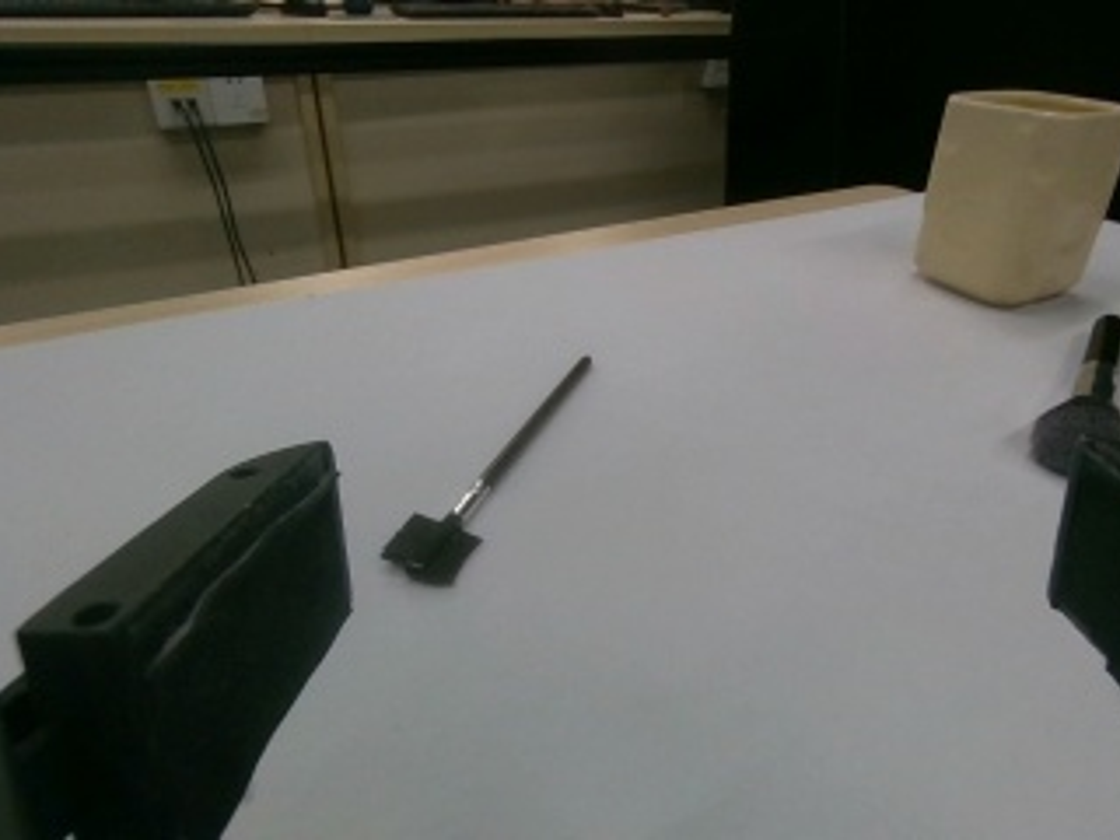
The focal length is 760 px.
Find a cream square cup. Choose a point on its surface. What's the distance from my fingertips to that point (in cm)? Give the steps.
Where the fingertips would meet: pixel (688, 471), depth: about 11.4 cm
Cream square cup: pixel (1034, 145), depth: about 39.8 cm
Forward = object depth - fingertip depth = 39.8 - 11.4 = 28.4 cm
Right of the fingertips: about 20.7 cm
Down from the fingertips: about -15.3 cm
Distance = sqrt(forward^2 + right^2 + down^2) = sqrt(28.4^2 + 20.7^2 + (-15.3)^2) = 38.3 cm
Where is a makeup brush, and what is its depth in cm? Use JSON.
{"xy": [1083, 418], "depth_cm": 29.4}
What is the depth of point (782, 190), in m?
1.549
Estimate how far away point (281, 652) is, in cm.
7.7
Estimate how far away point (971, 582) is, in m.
0.245
